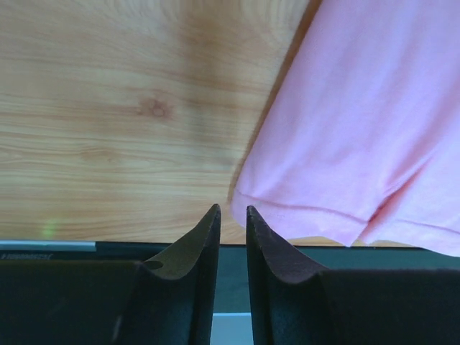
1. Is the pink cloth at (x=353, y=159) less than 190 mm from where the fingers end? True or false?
True
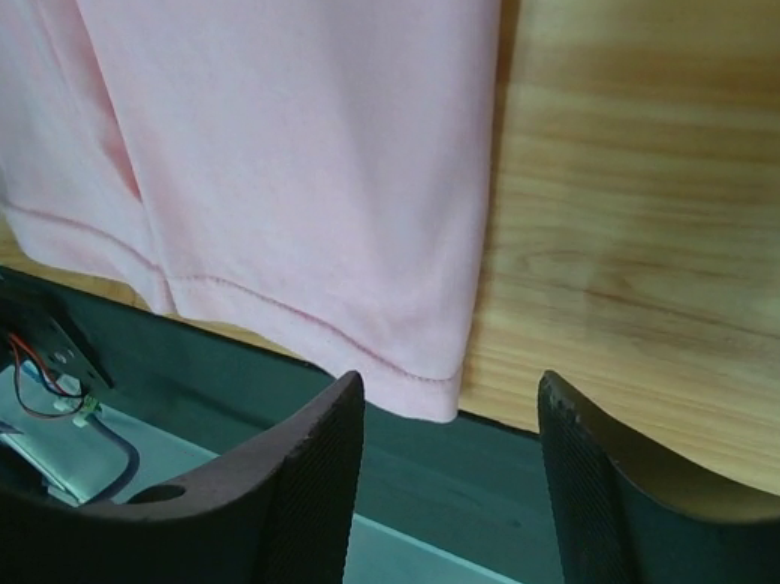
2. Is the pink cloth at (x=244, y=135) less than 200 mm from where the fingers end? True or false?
True
